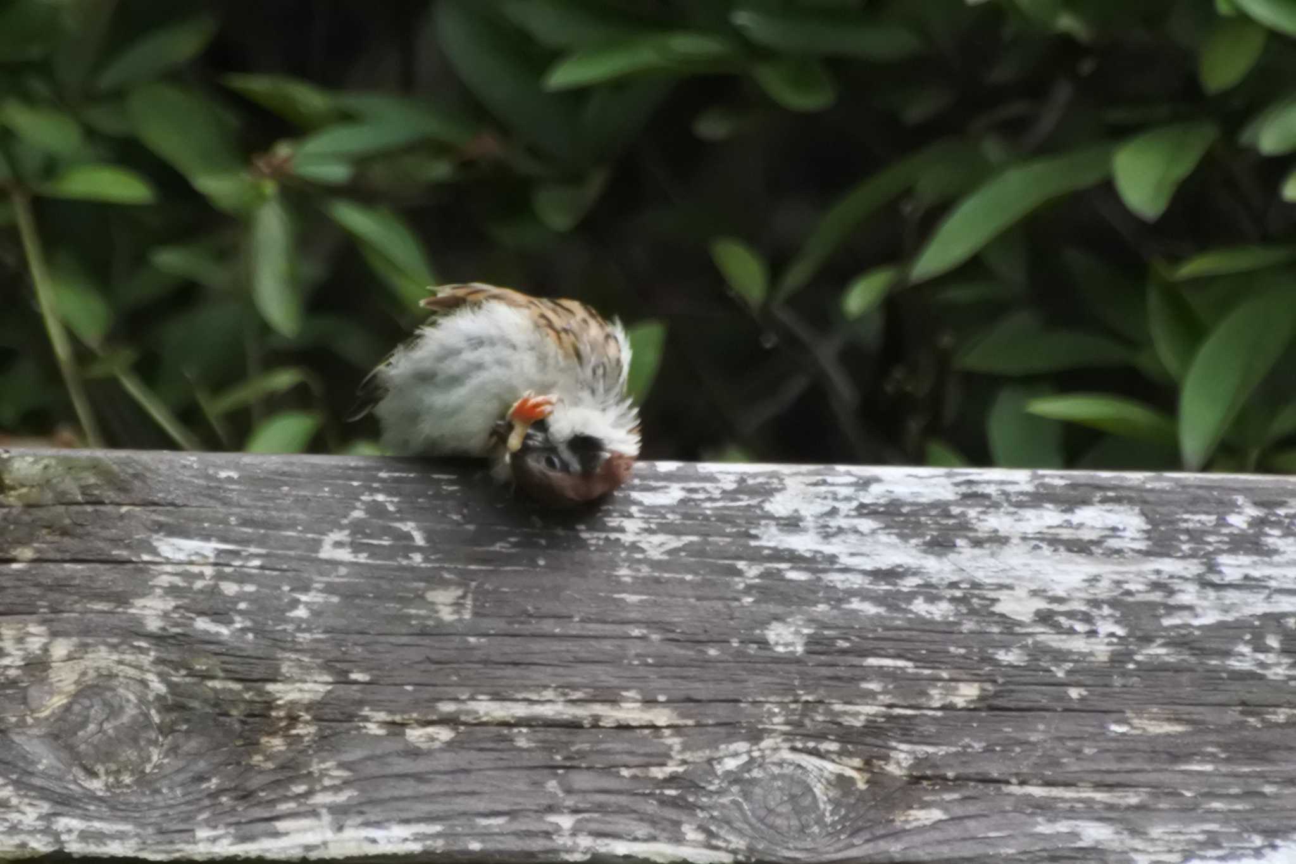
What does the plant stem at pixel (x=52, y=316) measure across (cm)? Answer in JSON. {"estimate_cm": 0.4}
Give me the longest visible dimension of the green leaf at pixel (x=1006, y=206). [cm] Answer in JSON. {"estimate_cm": 6.0}
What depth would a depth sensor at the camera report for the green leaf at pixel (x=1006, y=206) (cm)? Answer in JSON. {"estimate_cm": 53.8}
